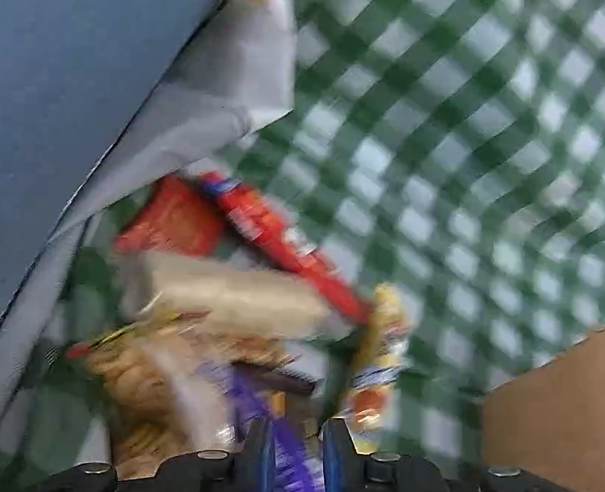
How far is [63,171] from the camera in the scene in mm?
184

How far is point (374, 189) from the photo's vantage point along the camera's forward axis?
1.630 feet

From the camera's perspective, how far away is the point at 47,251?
25.0 centimetres

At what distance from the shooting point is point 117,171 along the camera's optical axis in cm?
29.6

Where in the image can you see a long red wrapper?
(281,243)

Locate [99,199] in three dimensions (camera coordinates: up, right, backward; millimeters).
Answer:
(27, -111, -283)

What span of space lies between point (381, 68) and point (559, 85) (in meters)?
0.19

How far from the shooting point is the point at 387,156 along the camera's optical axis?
54.0cm

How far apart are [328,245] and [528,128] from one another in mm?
253

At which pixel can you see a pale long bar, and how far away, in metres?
(230, 298), 0.280 metres

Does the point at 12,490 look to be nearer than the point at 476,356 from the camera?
Yes

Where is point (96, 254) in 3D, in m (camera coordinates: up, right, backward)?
(-0.003, -0.104, -0.261)

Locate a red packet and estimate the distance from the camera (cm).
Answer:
(172, 229), 31.3 cm

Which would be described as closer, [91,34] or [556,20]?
[91,34]

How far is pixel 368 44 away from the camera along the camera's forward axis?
0.48m

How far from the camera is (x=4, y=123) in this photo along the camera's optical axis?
13.0 centimetres

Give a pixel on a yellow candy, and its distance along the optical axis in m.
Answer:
[380,353], 0.331 m

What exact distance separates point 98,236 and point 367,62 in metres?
0.32

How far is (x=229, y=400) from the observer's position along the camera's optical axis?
0.746 ft

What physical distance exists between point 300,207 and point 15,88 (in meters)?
0.29

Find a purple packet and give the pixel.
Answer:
(288,470)

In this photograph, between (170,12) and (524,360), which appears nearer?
(170,12)
